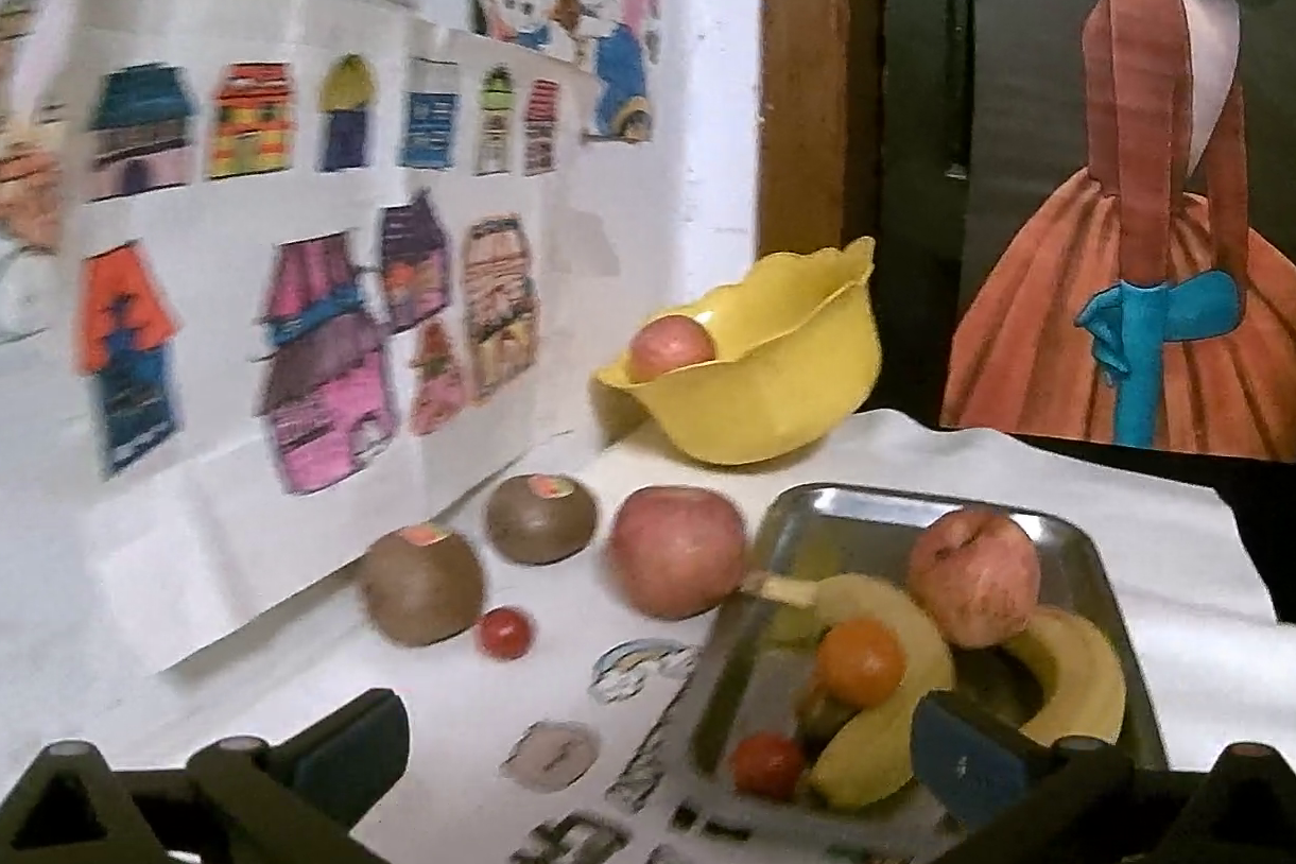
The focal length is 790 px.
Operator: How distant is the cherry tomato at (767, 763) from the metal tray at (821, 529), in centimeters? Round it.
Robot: 23 cm.
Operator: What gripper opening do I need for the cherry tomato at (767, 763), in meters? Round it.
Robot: 0.03 m.
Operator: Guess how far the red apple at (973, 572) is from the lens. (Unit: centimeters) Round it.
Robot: 32 cm.
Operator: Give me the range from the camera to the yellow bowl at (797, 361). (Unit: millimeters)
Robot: 480 mm.
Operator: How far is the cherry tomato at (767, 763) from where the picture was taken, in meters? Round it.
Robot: 0.27 m.
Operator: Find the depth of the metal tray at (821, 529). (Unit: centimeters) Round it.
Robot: 48 cm.
